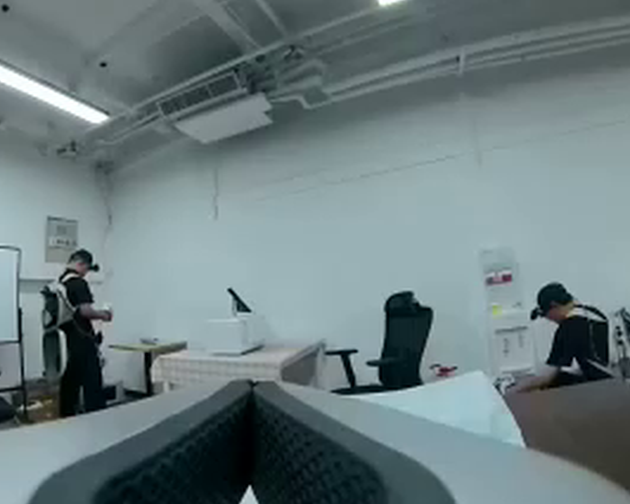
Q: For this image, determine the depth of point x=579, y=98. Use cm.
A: Roughly 252.7 centimeters.
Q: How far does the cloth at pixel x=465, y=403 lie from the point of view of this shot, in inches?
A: Around 36.2 inches.
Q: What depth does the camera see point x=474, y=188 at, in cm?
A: Depth: 278.1 centimeters.
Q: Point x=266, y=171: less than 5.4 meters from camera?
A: Yes.
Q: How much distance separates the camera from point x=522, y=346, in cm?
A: Approximately 236.9 centimeters.
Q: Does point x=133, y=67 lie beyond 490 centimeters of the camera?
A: No.
